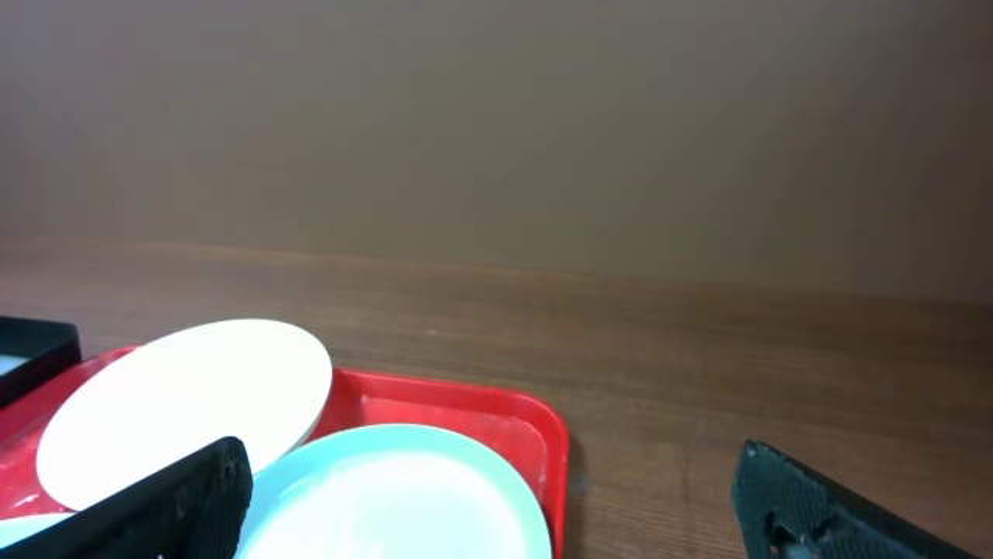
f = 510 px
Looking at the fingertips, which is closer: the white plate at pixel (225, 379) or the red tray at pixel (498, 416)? Considering the white plate at pixel (225, 379) and the red tray, the one nearest the gripper tips turns out to be the red tray.
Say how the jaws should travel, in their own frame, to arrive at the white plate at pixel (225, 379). In the gripper frame, the offset from the fingertips to the white plate at pixel (225, 379) is 8.6 inches left, 6.8 inches down and 10.3 inches forward.
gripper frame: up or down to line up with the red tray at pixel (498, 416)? For pointing at the red tray at pixel (498, 416), the required vertical shift in the tool frame is down.
